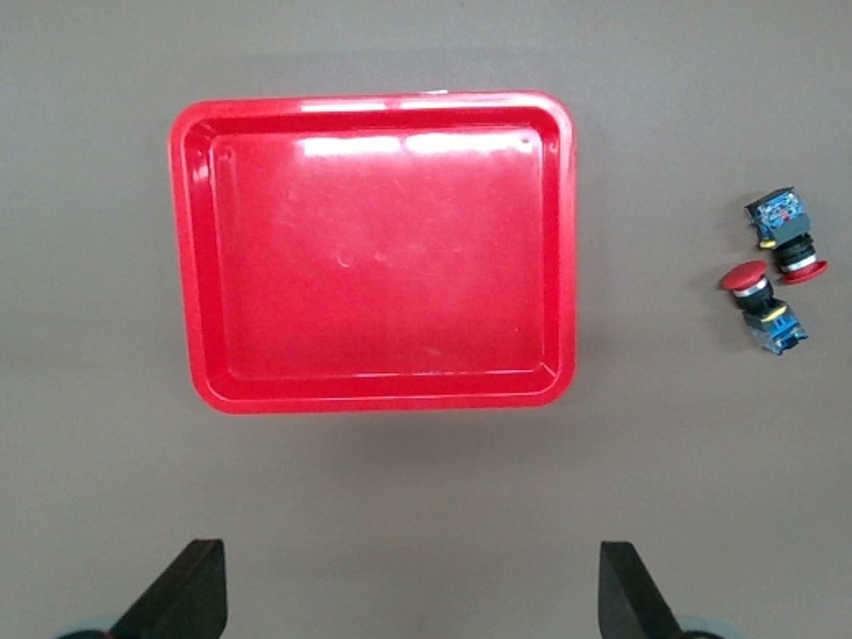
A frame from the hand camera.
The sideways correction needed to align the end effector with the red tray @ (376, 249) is 0.059 m to the left.
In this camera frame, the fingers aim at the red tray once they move up.
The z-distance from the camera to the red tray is 0.555 m.
